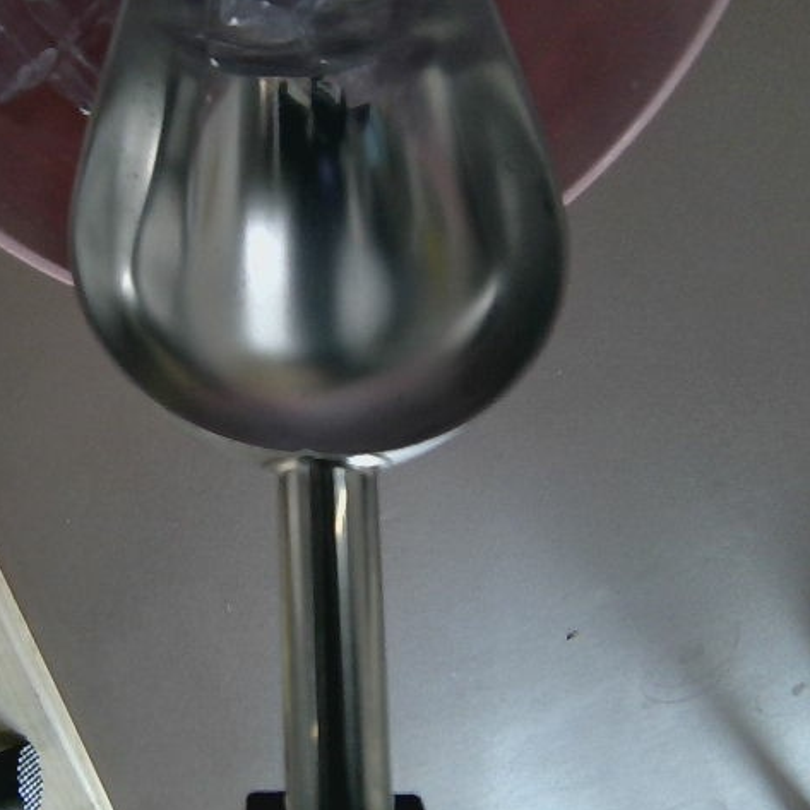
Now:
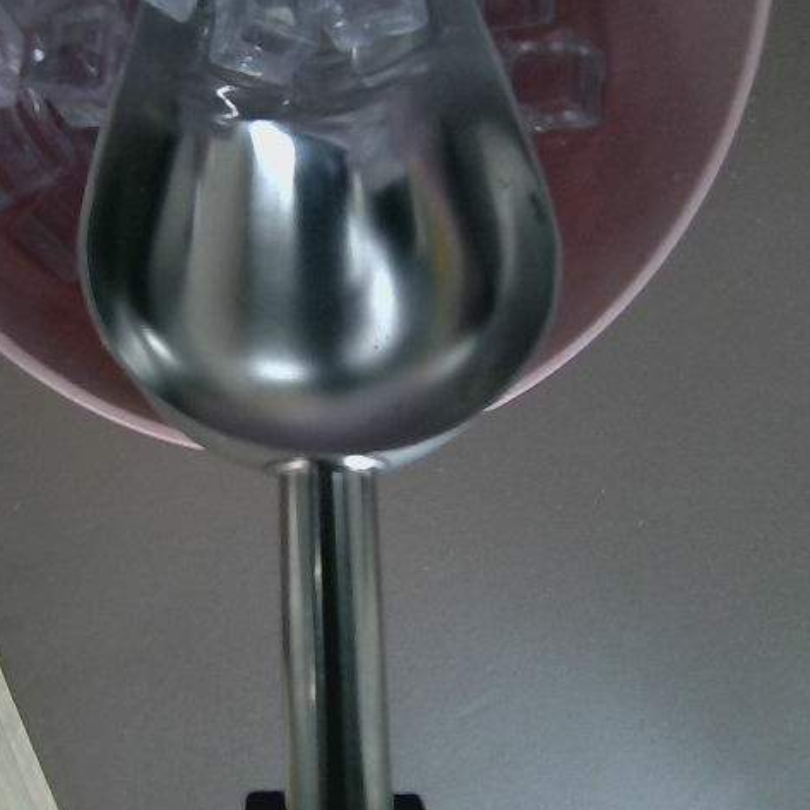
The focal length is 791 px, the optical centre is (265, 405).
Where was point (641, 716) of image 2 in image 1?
[529, 533]
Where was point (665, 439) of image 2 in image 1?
[594, 295]
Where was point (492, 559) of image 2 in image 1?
hidden
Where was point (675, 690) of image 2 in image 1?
[563, 514]
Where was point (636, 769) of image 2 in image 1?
[517, 574]
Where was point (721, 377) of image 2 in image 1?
[659, 240]
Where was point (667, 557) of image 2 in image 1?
[576, 401]
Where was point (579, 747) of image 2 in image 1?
[471, 554]
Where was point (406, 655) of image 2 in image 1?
hidden
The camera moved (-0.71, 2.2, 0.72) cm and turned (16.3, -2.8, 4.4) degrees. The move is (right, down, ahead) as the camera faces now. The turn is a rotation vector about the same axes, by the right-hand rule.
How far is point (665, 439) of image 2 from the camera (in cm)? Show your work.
In image 1: (594, 295)
Lens distortion: small
Without the rotation = (594, 295) rotated by (-16.3, 2.8, -4.4) degrees = (638, 494)
Parallax in y = 494 − 439 = 55 px
Pixels from centre = 494 − 405 = 89 px
Depth = (focal length × move down − pixels from centre × move ahead) ÷ parallax = (791 × 2.2 − 89 × 0.72) ÷ 55 = (1740.2 − 64.08) ÷ 55 = 1676.12 ÷ 55 = 30.5 cm
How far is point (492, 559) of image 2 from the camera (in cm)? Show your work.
In image 1: hidden, so can't triangulate
Estimated depth ≈ 31.2 cm
